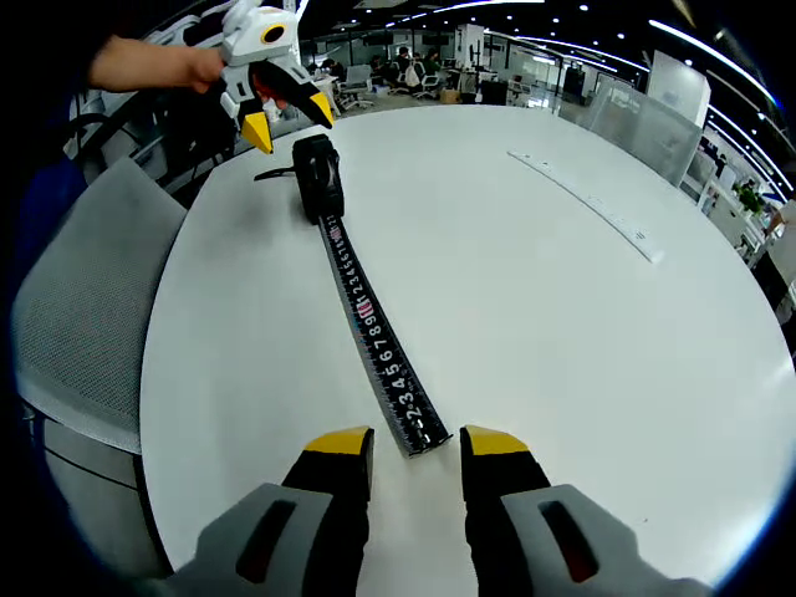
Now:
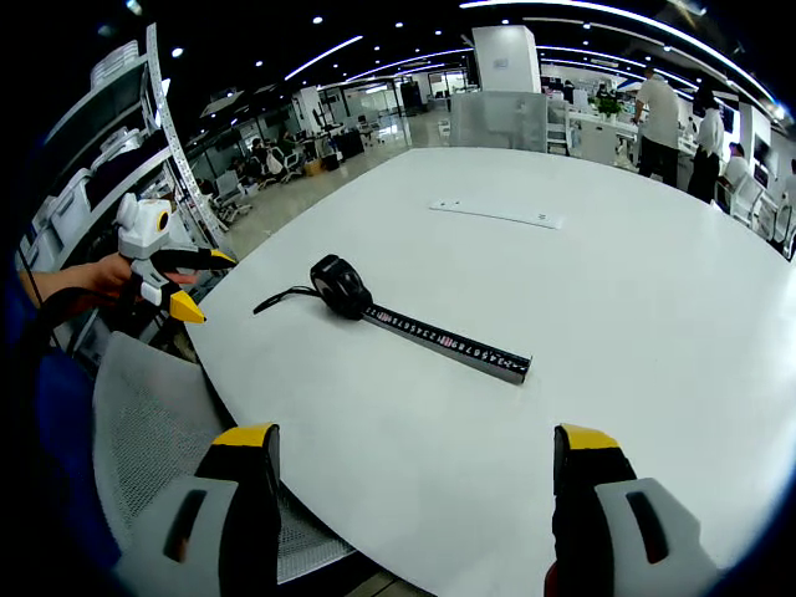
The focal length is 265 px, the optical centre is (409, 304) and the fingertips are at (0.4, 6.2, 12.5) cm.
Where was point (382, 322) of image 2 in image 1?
[328, 238]
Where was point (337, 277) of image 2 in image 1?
[317, 157]
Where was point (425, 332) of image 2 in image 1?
[354, 279]
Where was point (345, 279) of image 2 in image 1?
[324, 163]
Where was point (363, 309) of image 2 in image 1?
[325, 213]
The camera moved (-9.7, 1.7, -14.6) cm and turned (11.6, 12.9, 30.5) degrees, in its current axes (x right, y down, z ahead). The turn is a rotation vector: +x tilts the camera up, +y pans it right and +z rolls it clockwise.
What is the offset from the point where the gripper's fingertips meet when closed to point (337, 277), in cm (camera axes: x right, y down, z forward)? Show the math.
In image 1: (317, 157)
Lens distortion: too large to triangulate
Depth by eye ≈ 34.8 cm
Right of the camera ≈ -9.7 cm
Down from the camera ≈ -3.7 cm
From the fingertips = (right, down, depth) − fingertips = (-9.7, -3.7, 34.8) − (0.4, 6.2, 12.5) = (-10.1, -9.9, 22.3) cm
Would closing now pinch that exact spot? no
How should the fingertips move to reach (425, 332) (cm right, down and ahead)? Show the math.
In image 1: (354, 279)
Lens distortion: small
Without the rotation = (354, 279) rotated by (-11.6, -12.9, -30.5) degrees = (298, 382)
Disparity in x = 298 − 425 = -127 px
Pixels from centre = 298 − 409 = -111 px
Depth = (focal length × move right − pixels from centre × move ahead) / disparity = (265 × (-9.7) − (-111) × (-14.6)) / (-127) = (-2570.5 − 1620.6) / (-127) = -4191.1 / (-127) = 33.0 cm
Right of the camera = (x − centre x) × depth / focal length = (425 − 409) × 33.0 / 265 = 2.0 cm
Down from the camera = (y − centre y) × depth / focal length = (332 − 304) × 33.0 / 265 = 3.5 cm
From the fingertips = (right, down, depth) − fingertips = (2.0, 3.5, 33.0) − (0.4, 6.2, 12.5) = (1.6, -2.7, 20.5) cm
Would closing now pinch that exact spot? no
